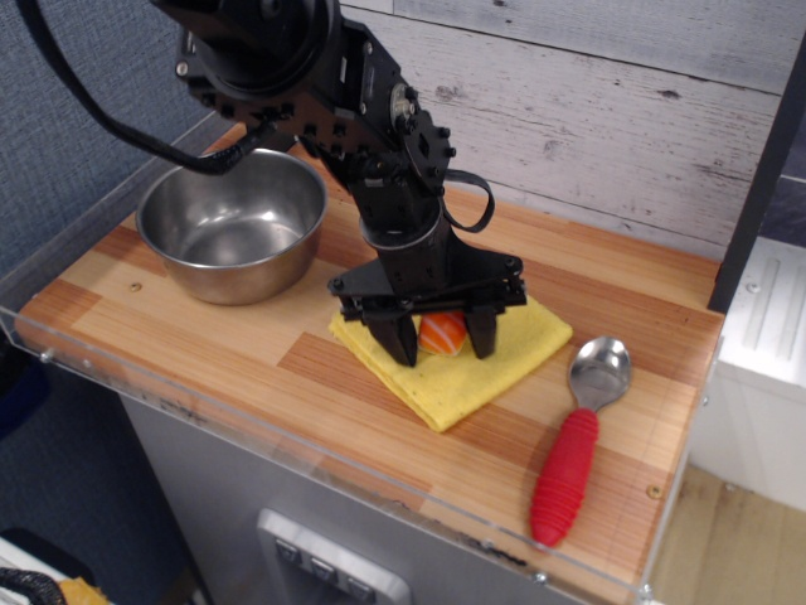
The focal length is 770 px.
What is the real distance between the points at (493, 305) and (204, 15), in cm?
22.3
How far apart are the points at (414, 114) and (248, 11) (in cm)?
10.8
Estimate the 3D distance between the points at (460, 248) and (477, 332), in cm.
4.6
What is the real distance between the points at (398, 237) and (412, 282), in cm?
3.8
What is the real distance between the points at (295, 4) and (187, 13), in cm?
3.3
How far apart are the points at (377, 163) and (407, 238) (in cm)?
3.8
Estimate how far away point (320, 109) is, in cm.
27.1
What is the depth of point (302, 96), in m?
0.26
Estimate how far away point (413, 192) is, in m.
0.34
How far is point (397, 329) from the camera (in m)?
0.42
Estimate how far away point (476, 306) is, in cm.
39.4
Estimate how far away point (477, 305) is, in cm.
39.4
